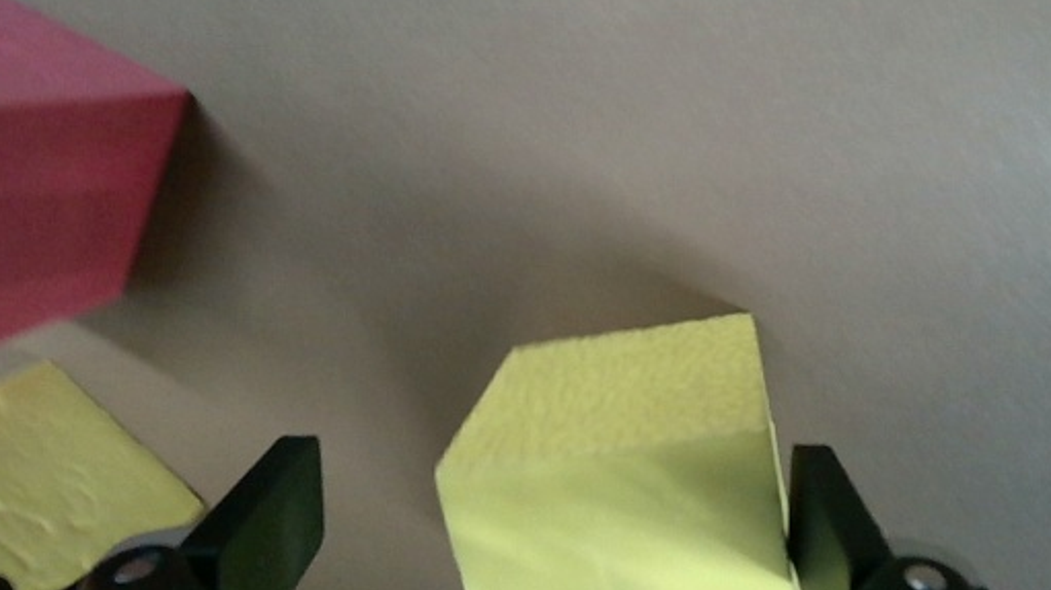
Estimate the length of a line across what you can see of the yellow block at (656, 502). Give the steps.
True size ≈ 5.8 cm
Opposite edges: (451, 535), (778, 484)
Size in the image = √((778 − 451)² + (535 − 484)²) = 331 px
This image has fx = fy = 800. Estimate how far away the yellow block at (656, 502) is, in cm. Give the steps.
Distance = focal length × true size ÷ size in the image = 800 × 5.8 ÷ 331 = 14.0 cm
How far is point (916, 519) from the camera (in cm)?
19.2
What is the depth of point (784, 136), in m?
0.180
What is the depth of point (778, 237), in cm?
18.4
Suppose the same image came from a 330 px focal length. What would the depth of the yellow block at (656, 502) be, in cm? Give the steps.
Distance = focal length × true size ÷ size in the image = 330 × 5.8 ÷ 331 = 5.8 cm
